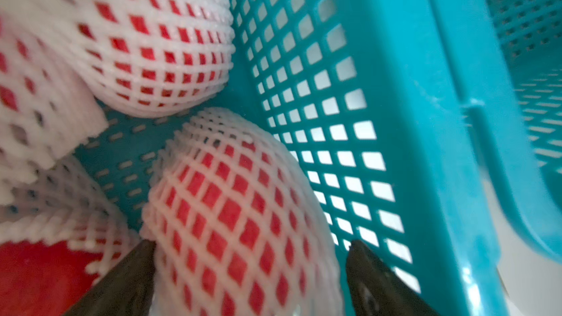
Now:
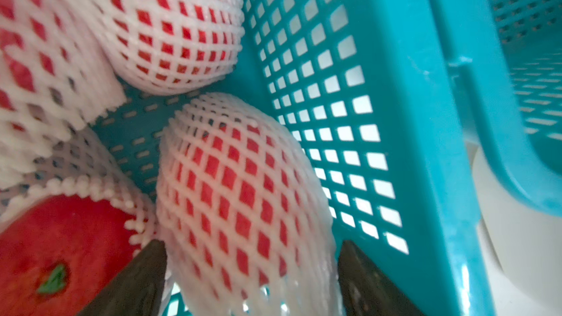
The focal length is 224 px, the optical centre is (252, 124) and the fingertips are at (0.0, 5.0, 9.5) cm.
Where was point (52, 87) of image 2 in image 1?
[14, 123]
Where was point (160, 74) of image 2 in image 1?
[142, 100]
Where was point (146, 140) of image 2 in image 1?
[133, 163]
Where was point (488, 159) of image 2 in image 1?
[504, 209]
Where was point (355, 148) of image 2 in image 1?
[357, 175]
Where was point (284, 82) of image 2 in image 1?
[279, 100]
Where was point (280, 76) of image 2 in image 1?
[275, 94]
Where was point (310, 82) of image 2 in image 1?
[307, 103]
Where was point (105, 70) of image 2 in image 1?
[81, 97]
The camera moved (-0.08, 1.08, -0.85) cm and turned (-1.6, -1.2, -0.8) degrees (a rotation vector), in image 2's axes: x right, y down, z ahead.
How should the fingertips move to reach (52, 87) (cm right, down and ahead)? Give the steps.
In image 1: (14, 123)
Lens distortion: small
With the camera's turn undone = (14, 123) rotated by (1.6, 1.2, 0.8) degrees = (24, 114)
Shift in x = 24 - 52 = -28 px
Pixels from centre = 24 - 252 = -228 px
Depth = (focal length * move right - pixels from centre * move ahead) / shift = (224 * (-0.08) - (-228) * (-0.85)) / (-28) = (-17.92 - 193.8) / (-28) = -211.72 / (-28) = 7.6 cm
Right of the camera = (x - centre x) * depth / focal length = (52 - 252) * 7.6 / 224 = -6.8 cm
Down from the camera = (y - centre y) * depth / focal length = (87 - 124) * 7.6 / 224 = -1.3 cm
Offset = (right, down, depth) - fingertips = (-6.8, -1.3, 7.6) - (0.0, 5.0, 9.5) = (-6.8, -6.3, -1.9) cm
Between the fingers? no
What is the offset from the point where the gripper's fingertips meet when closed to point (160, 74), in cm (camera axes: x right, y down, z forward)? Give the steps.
In image 1: (142, 100)
Lens distortion: small, but non-square pixels can throw off triangulation
Estimated depth ~ 10.0 cm
Right of the camera = (x - centre x) * depth / focal length = (160 - 252) * 10.0 / 224 = -4.1 cm
Down from the camera = (y - centre y) * depth / focal length = (74 - 124) * 10.0 / 224 = -2.2 cm
Offset = (right, down, depth) - fingertips = (-4.1, -2.2, 10.0) - (0.0, 5.0, 9.5) = (-4.1, -7.2, 0.5) cm
Between the fingers? no
